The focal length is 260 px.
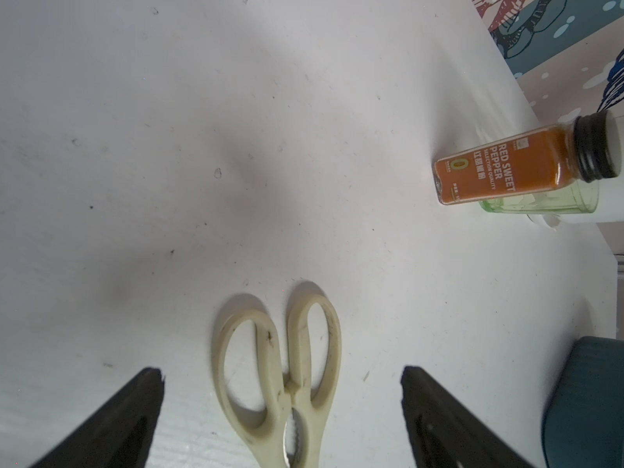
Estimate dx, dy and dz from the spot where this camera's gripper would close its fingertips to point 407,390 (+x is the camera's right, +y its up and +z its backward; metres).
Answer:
(0.044, -0.003, -0.002)

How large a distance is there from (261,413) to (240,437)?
0.69 inches

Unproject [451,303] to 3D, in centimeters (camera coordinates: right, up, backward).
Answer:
(13.2, -6.3, -27.3)

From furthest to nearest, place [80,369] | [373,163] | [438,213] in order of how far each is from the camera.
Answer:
[438,213]
[373,163]
[80,369]

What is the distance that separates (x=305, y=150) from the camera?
0.18 meters

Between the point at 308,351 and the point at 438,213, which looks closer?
the point at 308,351

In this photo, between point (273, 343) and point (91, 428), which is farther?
point (273, 343)

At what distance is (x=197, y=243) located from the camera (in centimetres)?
13.5

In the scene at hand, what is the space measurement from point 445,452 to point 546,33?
527mm

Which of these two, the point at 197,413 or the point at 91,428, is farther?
the point at 197,413

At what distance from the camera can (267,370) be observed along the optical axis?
145mm

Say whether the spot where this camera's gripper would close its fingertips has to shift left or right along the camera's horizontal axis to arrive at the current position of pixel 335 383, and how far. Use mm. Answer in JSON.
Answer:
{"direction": "right", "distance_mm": 25}

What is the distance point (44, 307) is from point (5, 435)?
45 mm

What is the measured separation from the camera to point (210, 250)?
0.14m

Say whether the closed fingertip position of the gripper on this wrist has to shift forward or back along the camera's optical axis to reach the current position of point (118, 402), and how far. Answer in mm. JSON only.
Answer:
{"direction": "back", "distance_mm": 26}

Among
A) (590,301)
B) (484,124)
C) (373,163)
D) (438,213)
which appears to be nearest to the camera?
(373,163)

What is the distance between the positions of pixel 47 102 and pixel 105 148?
2.7 cm

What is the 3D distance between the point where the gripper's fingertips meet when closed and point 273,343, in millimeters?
52

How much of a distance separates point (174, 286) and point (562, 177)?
0.26 meters

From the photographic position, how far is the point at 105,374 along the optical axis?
0.356 ft

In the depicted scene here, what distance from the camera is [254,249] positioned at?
0.15 m

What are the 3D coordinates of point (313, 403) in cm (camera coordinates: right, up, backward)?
(0.0, -9.8, -16.6)

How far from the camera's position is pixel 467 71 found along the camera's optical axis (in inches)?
12.76

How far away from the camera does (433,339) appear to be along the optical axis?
9.97 inches

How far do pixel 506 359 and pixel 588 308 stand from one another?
32.8cm

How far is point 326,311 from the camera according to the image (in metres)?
0.18

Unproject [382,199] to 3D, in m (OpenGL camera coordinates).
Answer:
(0.056, 0.027, -0.223)
